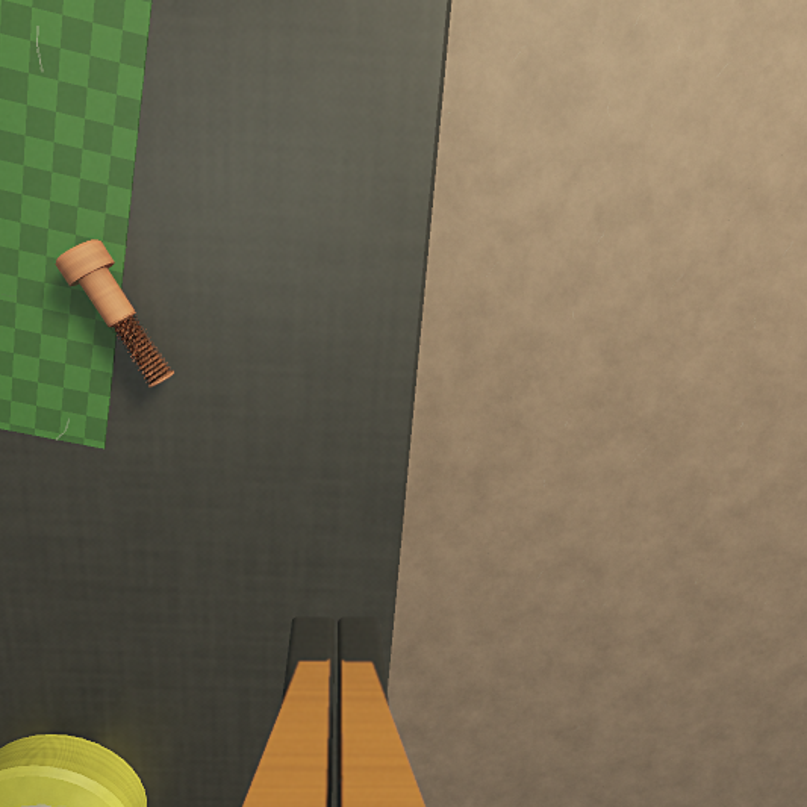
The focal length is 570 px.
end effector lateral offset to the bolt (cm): left 8.4
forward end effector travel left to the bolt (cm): 11.3
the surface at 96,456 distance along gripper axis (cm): 12.9
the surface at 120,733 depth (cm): 29.5
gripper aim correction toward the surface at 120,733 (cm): left 11.2 / down 16.2
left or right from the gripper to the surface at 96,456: left
